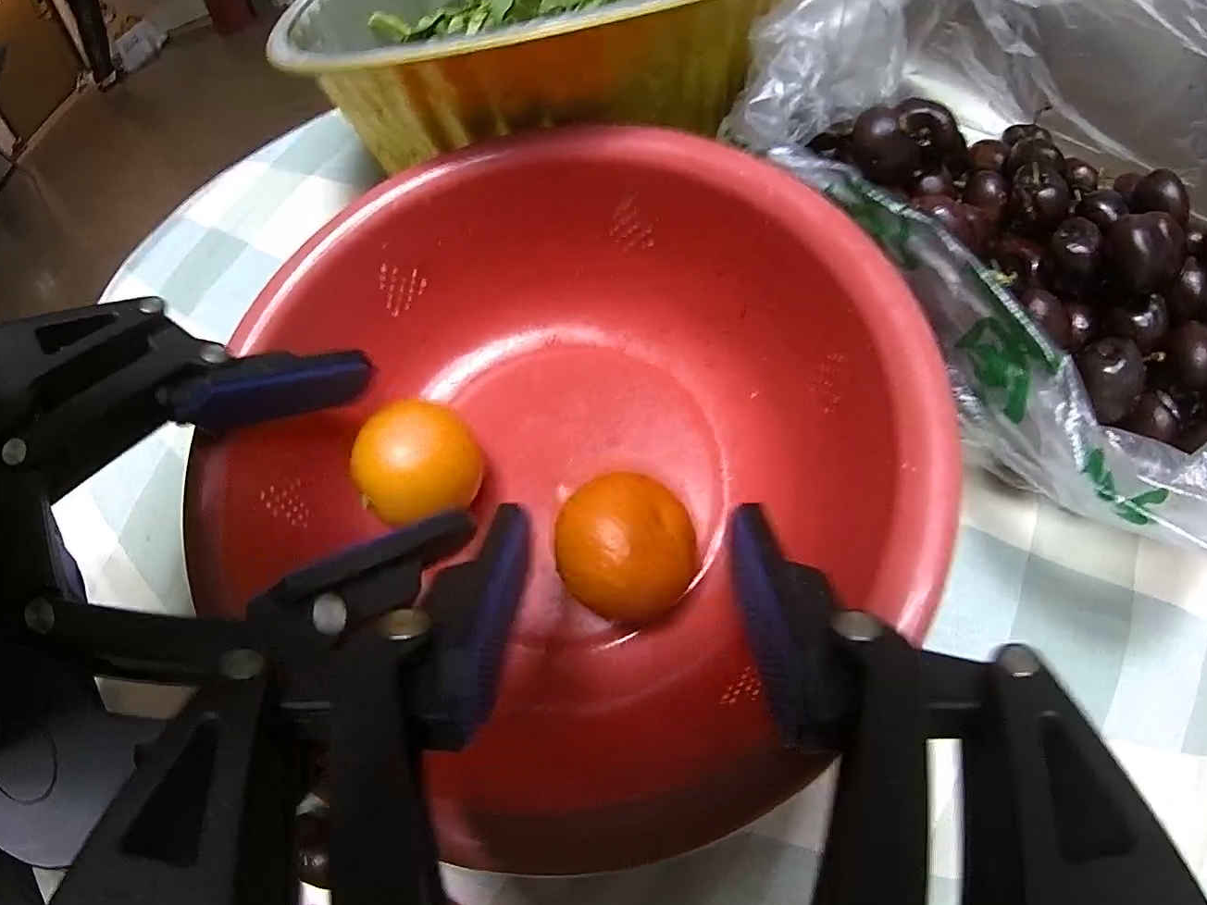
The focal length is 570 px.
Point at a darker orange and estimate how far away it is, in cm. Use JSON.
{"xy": [626, 545], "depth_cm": 13.4}
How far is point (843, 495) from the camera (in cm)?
12.7
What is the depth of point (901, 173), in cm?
18.8
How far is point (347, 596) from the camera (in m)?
0.100
